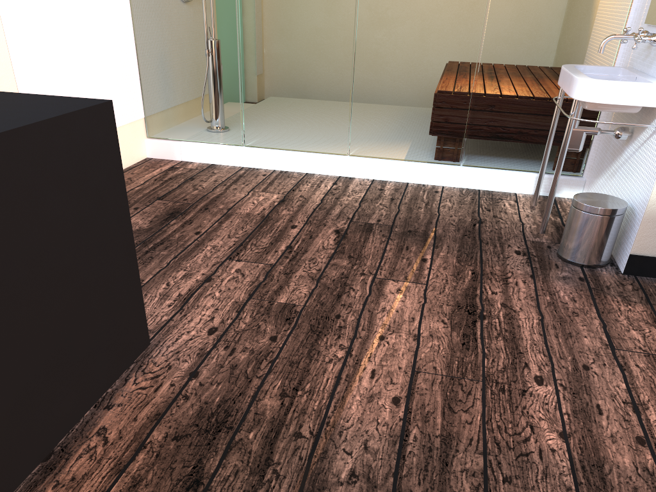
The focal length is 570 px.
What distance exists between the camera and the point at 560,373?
177 cm

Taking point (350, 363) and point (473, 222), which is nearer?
point (350, 363)

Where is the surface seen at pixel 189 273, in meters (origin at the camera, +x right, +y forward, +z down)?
(-0.56, 2.29, 0.02)

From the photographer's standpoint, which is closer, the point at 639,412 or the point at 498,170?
the point at 639,412

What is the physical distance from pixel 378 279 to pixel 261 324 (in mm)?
569

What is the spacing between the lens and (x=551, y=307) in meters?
2.14

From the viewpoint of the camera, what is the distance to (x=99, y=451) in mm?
1424

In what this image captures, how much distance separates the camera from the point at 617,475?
141cm

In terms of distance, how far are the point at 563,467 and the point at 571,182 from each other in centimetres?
225

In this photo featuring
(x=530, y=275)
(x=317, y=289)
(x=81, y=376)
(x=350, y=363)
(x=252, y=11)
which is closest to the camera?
(x=81, y=376)

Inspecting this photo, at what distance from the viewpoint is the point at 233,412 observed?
5.13 ft

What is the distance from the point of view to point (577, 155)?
127 inches

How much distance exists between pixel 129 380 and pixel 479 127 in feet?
8.02

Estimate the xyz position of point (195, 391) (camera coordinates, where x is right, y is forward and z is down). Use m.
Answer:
(-0.38, 1.64, 0.35)

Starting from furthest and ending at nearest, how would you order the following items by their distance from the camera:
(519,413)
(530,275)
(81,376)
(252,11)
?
(252,11) > (530,275) > (519,413) > (81,376)

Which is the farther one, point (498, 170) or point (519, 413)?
point (498, 170)

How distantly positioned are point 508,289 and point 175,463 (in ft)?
4.75

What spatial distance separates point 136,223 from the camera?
275cm

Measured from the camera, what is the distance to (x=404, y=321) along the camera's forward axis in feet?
6.60

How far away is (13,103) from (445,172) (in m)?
2.52

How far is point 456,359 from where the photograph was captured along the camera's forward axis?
5.98ft

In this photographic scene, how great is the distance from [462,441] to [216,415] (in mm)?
666

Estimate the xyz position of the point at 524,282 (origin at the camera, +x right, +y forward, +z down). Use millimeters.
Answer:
(800, 2314, 58)
